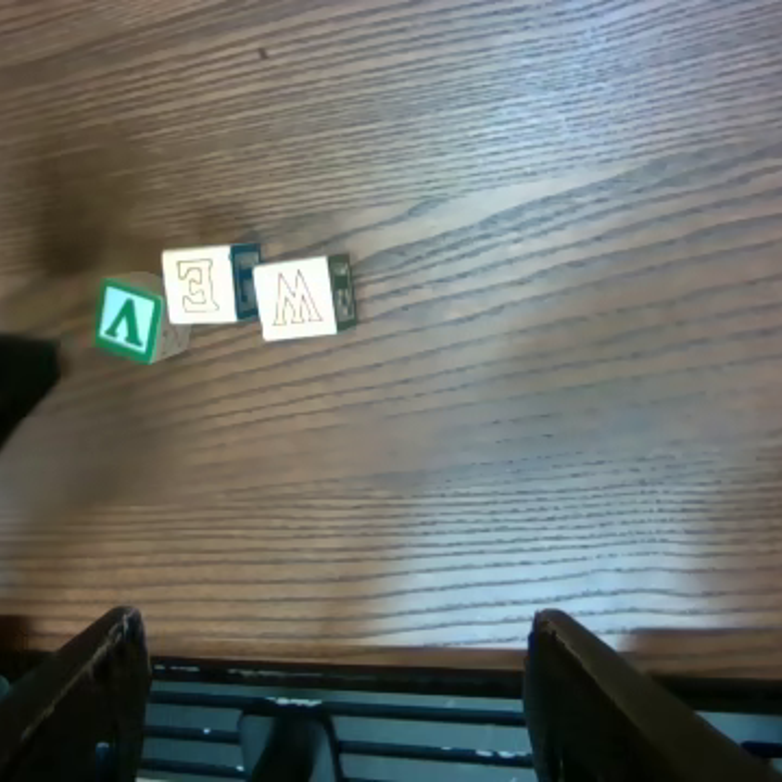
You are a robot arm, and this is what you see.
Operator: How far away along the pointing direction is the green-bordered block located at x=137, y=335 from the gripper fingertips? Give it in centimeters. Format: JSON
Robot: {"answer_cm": 20.5}
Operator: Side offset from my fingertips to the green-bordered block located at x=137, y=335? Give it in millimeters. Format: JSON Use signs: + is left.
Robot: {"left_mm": 83}
